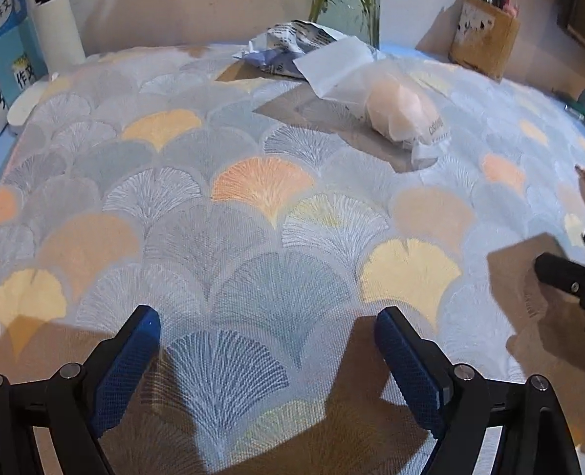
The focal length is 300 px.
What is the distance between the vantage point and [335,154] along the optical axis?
0.599ft

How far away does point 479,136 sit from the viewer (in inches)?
8.70

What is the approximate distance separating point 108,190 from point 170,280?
0.075 meters

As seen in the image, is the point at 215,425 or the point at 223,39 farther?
the point at 223,39

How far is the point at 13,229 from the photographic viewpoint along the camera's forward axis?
0.402 ft

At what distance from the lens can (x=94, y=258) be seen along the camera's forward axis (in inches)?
4.86

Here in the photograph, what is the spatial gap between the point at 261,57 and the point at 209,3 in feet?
0.539

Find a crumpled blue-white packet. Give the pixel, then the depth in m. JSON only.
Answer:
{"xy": [293, 45], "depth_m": 0.212}

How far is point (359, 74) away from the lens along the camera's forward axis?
0.559 feet

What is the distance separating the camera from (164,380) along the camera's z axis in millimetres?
99

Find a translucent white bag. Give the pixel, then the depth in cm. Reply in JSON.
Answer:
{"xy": [403, 109], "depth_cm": 16.6}

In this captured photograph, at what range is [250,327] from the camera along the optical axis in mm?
116

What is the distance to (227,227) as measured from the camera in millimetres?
143

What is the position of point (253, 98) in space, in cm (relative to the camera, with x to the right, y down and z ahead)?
(-2.8, -10.7, 21.4)

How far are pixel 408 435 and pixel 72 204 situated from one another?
205mm

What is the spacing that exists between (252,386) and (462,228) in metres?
0.142

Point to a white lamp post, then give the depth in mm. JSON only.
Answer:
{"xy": [53, 13], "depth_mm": 168}

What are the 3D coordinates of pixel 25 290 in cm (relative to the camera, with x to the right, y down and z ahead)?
(-13.4, 2.9, 10.5)

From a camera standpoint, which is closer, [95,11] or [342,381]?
[342,381]

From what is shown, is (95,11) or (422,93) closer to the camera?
(422,93)
